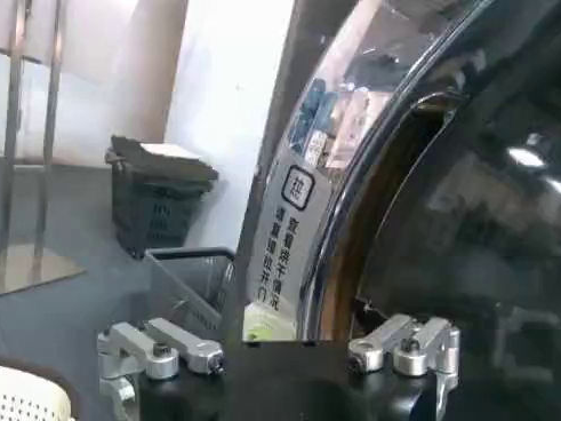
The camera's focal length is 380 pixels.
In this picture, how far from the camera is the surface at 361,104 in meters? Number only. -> 0.215
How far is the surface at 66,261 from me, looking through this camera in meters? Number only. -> 1.282
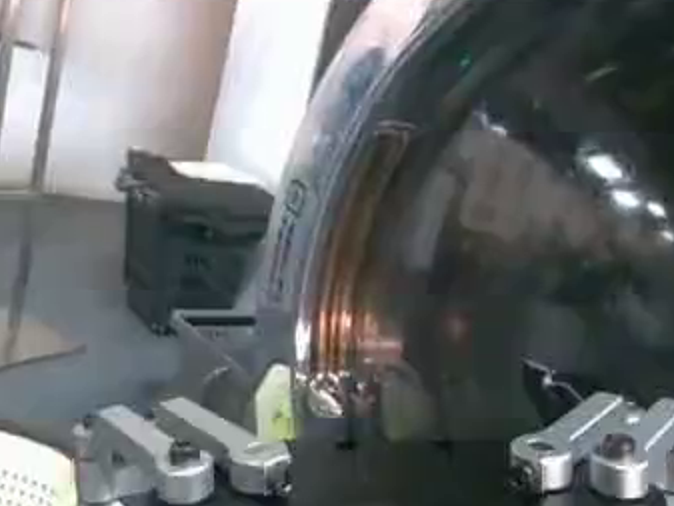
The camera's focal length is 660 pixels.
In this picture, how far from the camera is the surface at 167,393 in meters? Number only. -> 1.451
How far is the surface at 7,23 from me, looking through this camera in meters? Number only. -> 1.337
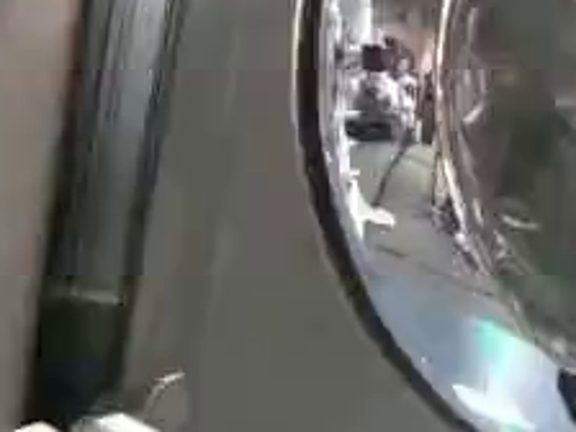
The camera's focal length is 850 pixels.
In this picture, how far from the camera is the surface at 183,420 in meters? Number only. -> 0.557
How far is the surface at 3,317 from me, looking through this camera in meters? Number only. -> 0.525
